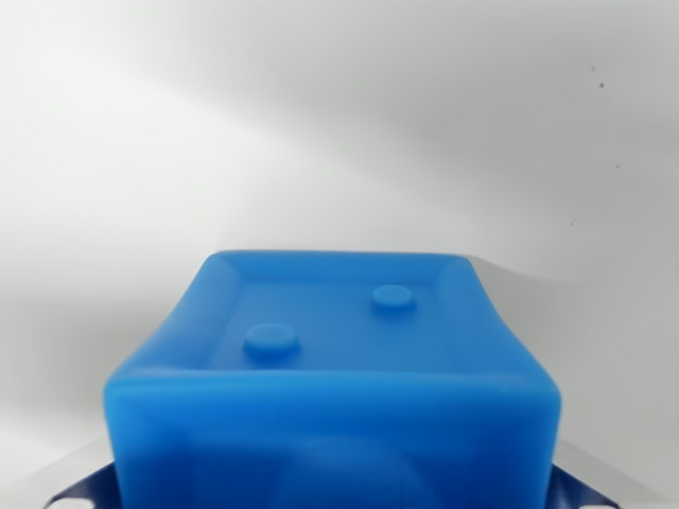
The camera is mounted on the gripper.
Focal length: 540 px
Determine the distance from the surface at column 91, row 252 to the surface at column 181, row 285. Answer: It's about 2 cm.
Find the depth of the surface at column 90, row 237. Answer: That's 11 cm.
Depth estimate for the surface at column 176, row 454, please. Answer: Somewhere near 7 cm.
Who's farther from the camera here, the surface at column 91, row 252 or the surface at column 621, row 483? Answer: It's the surface at column 91, row 252.
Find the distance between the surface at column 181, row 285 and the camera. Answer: That's 12 cm.
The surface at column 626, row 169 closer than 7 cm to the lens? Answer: no
